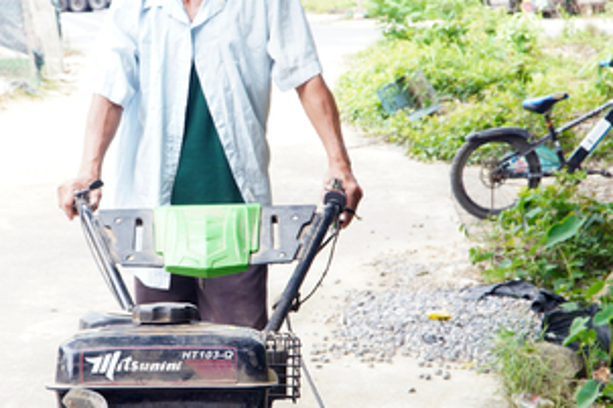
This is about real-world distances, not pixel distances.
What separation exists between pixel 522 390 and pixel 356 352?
2.75 ft

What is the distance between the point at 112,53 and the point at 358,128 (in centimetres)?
890

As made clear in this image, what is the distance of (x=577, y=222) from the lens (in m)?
4.32

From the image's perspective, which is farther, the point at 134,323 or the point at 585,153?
the point at 585,153

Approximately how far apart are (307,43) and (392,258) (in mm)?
3418

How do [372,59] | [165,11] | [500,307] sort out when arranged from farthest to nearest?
[372,59] → [500,307] → [165,11]

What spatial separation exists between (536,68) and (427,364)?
8.43m

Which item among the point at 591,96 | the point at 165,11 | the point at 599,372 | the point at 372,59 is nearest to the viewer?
the point at 165,11

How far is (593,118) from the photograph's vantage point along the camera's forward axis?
8941 mm

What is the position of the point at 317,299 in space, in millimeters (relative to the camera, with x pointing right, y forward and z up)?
(55, 5508, -515)

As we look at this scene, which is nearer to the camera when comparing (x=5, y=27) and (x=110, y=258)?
(x=110, y=258)

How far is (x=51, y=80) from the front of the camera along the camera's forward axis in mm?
16736

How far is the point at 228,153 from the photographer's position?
2937mm

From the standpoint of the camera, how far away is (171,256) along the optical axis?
7.64 ft

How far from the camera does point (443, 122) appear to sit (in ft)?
33.3

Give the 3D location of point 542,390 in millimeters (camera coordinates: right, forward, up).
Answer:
(930, 4171, -745)

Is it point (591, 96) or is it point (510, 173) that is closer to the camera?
point (510, 173)

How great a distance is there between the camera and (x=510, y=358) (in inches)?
169

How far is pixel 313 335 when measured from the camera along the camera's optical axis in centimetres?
495

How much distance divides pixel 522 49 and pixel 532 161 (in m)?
5.61

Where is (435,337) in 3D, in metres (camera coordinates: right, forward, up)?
(0.59, 4.84, -0.63)

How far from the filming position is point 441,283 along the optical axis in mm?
5674

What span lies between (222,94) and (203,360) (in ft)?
4.25
